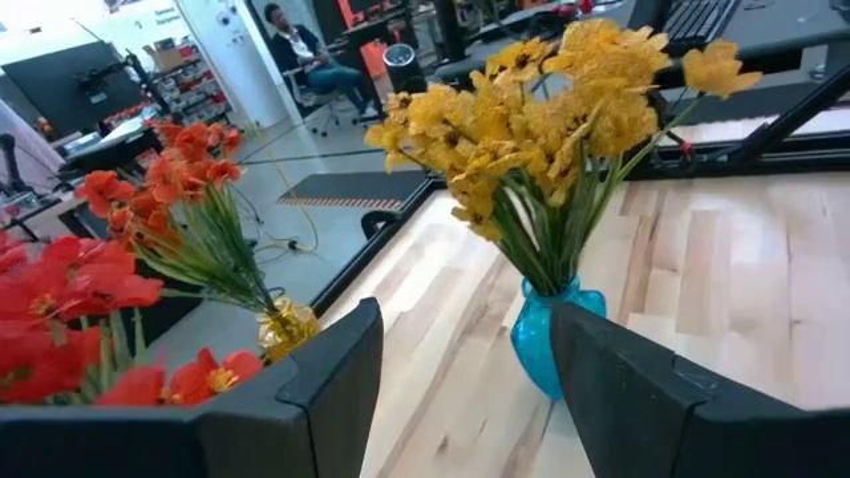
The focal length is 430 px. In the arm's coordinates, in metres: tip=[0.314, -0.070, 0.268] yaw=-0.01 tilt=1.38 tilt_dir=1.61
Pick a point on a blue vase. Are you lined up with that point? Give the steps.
Blue vase: pixel (535, 339)
Going straight down, the gripper lands: below the image
Offset right in the image ≈ 0.028 m
Offset up in the image ≈ 0.177 m
Image right, in the arm's axes = (cos(yaw), sin(yaw)) = (cos(-0.01), sin(-0.01)) = (1.000, -0.010)
Image up, in the arm's axes = (-sin(yaw), cos(yaw)) = (0.010, 1.000)
Move = offset right * image right + offset up * image up = 0.028 * (1.000, -0.010) + 0.177 * (0.010, 1.000) = (0.030, 0.177) m
Target = tip + move = (0.314, -0.070) + (0.030, 0.177) = (0.344, 0.107) m
Distance to move = sqrt(0.030^2 + 0.177^2) = 0.180 m
Lined up (within 0.02 m)? 0.180 >= 0.02, so no
